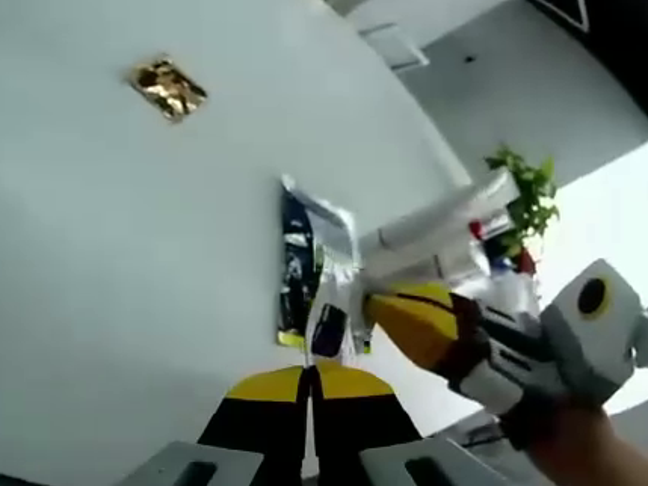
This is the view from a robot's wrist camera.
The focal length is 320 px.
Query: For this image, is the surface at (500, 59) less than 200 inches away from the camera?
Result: Yes.
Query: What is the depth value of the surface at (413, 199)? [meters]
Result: 0.610 meters.
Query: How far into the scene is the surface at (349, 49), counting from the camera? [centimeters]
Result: 77.3 centimeters.
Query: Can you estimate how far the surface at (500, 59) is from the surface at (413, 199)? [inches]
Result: 117.2 inches.
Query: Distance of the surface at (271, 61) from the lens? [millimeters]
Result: 390 millimeters.
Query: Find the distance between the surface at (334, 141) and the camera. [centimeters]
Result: 43.4 centimeters.
